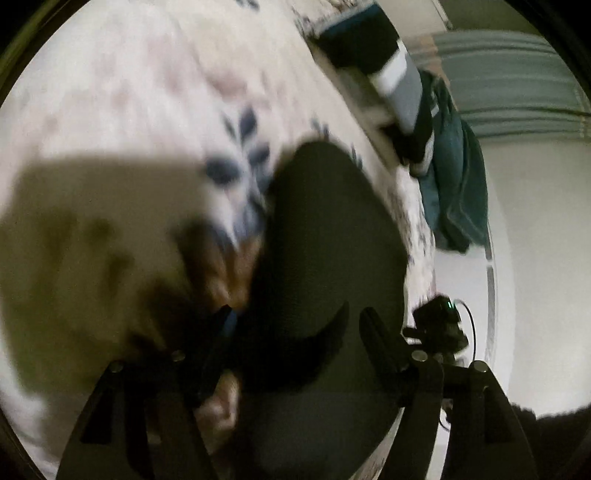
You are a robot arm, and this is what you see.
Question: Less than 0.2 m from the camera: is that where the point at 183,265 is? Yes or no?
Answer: Yes.

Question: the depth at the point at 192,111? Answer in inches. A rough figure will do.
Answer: About 3 in.

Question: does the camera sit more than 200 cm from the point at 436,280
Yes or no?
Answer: No.

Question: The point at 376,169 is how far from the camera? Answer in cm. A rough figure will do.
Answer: About 31 cm.

